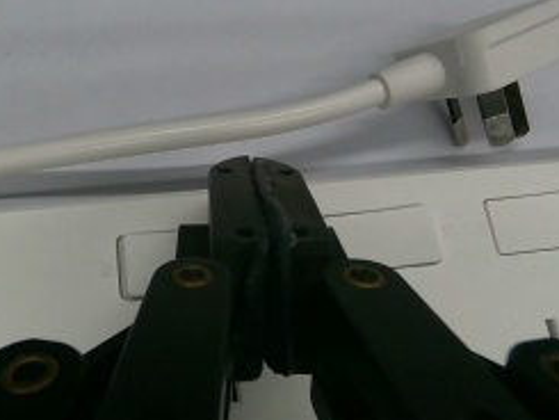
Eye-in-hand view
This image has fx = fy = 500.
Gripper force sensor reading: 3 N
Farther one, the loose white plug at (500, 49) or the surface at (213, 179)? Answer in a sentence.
The loose white plug at (500, 49) is further away.
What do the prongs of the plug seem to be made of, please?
The prongs seem to be made of metal.
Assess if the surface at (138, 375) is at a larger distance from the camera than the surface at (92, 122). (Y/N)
N.
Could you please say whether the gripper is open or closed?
Closed
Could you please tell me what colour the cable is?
White
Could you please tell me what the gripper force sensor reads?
3 N
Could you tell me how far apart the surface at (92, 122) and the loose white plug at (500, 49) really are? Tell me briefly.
Estimated: 4.3 inches.
